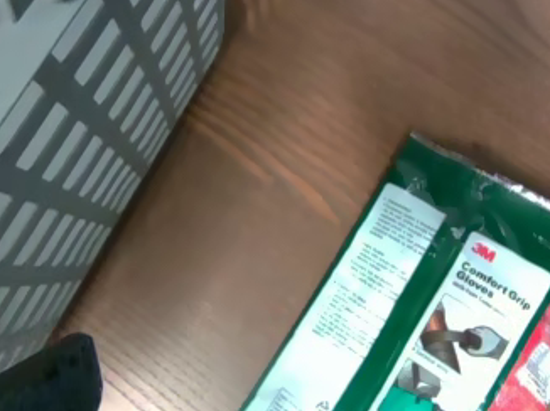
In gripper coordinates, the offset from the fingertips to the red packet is one hundred twenty-nine millimetres right, two hundred twenty millimetres down and one hundred eighty-five millimetres forward.
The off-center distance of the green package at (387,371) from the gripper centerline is forty millimetres right.
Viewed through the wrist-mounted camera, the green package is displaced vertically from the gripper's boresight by one hundred ninety-nine millimetres down.
